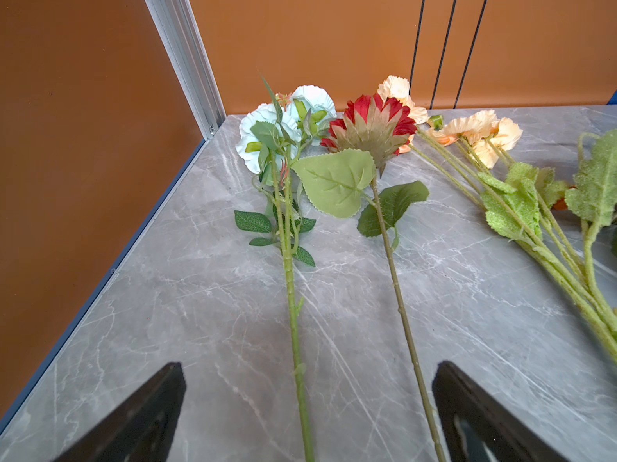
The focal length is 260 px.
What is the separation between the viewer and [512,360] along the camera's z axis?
0.17 meters

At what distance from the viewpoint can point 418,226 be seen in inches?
9.95

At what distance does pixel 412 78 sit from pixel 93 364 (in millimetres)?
488

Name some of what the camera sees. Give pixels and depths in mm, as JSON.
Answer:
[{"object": "white-bluish flower", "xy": [258, 131], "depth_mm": 292}, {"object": "red flower", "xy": [374, 123], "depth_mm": 257}]

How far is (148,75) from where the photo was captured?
0.35 m

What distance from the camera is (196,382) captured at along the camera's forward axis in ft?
0.62

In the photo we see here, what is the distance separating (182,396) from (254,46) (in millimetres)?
436

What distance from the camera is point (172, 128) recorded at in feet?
1.30

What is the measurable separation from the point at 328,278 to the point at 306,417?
0.10 meters

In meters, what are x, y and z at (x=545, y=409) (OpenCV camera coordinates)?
(0.142, 0.100, 0.157)

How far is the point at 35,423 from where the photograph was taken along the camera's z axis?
18.7 centimetres

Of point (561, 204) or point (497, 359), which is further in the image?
point (561, 204)

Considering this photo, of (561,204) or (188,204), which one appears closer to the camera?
(561,204)

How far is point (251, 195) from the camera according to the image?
1.017 feet

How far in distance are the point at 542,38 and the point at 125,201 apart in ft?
1.86

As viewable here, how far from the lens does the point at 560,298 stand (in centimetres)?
19.4

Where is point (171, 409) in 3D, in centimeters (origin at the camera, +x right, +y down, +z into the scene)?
(-4.4, 5.4, 8.6)

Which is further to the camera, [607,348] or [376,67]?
[376,67]
